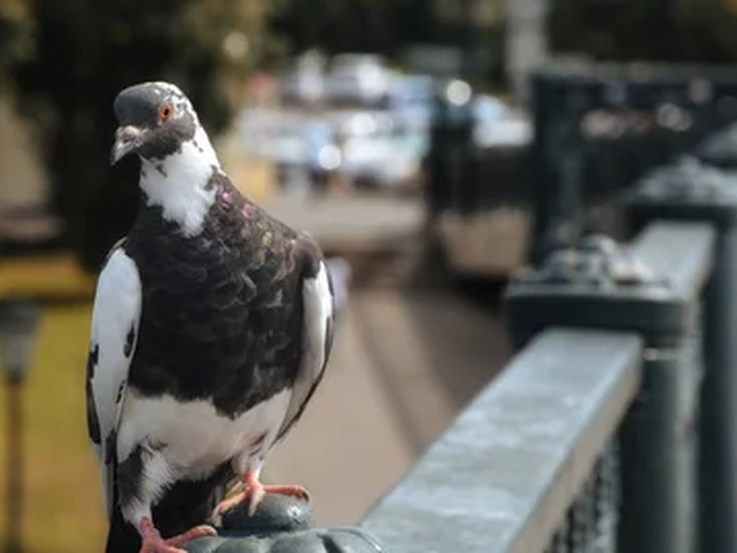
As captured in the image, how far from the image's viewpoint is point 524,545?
2257 mm

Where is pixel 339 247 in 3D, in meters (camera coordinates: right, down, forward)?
(-0.43, -0.43, 31.25)

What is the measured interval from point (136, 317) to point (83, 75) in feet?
101

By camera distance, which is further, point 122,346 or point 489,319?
point 489,319

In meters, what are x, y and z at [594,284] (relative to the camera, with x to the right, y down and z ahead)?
(0.37, 0.01, 3.46)

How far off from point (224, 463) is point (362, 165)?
4595 centimetres

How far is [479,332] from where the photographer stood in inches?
1007

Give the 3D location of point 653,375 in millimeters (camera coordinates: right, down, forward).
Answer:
(478, 165, 3496)

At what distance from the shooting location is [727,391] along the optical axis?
15.4ft

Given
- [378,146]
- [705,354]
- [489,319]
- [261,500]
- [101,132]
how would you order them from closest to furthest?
1. [261,500]
2. [705,354]
3. [489,319]
4. [101,132]
5. [378,146]

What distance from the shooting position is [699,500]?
4655 mm

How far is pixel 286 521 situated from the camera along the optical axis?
1799 millimetres

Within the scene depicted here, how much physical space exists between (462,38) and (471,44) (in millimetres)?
1815

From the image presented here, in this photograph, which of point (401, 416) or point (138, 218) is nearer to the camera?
point (138, 218)

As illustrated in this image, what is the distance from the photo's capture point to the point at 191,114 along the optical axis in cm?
213

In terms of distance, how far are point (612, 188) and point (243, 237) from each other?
34.5 feet

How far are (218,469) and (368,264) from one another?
1101 inches

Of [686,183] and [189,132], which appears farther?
[686,183]

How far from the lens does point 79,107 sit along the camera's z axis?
32.7 metres

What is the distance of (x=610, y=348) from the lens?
3274 millimetres

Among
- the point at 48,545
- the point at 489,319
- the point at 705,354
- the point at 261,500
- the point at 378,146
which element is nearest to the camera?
the point at 261,500

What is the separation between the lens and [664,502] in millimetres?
3480

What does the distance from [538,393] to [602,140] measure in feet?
32.3
